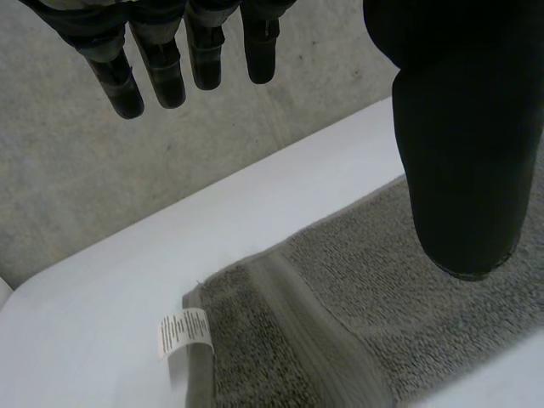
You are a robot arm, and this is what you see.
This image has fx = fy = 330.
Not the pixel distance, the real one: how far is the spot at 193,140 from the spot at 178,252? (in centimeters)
25.2 centimeters.
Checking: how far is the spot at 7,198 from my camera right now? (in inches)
21.7 inches.
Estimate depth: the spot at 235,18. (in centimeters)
60.4 centimeters.
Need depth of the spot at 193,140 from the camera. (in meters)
0.635 meters.
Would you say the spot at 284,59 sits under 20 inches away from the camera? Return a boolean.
False
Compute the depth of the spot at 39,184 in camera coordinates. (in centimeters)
56.4 centimeters.
